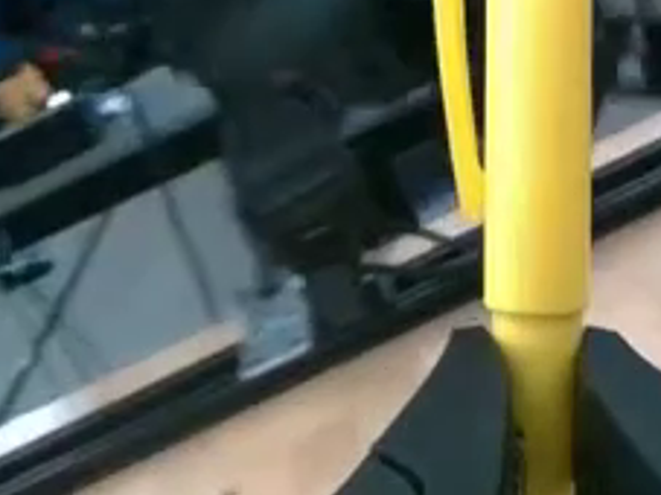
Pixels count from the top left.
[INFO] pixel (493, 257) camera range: 3.9 in
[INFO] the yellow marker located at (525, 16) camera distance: 3.7 in
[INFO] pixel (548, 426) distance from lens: 3.9 in
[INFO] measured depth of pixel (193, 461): 24.8 in
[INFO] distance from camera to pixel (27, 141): 41.0 in
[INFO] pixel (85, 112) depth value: 41.3 in
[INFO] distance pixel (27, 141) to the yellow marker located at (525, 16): 39.8 in
